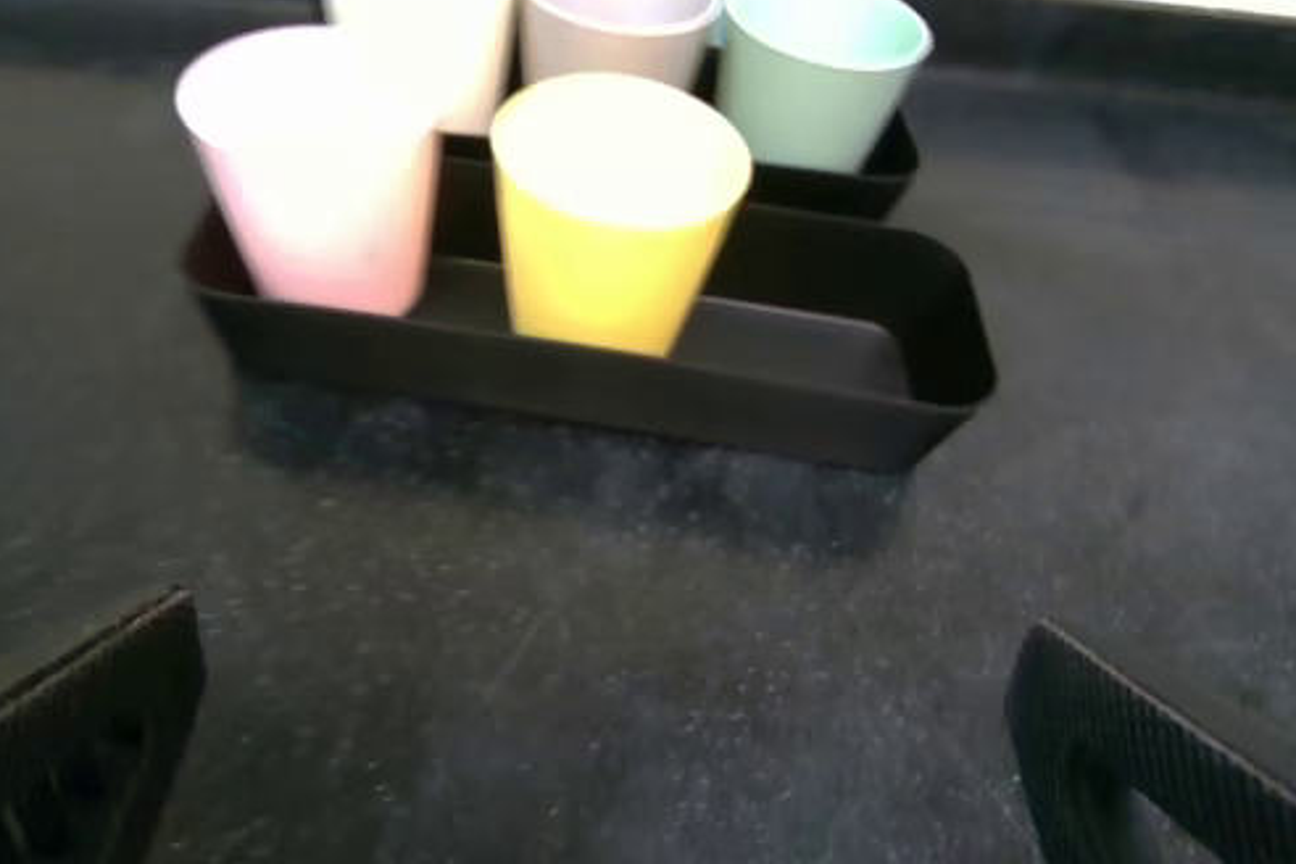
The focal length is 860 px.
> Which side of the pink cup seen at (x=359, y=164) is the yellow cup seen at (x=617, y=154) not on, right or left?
left
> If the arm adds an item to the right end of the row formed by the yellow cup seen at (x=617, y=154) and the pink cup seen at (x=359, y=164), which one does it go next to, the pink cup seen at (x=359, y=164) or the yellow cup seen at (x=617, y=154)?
the yellow cup
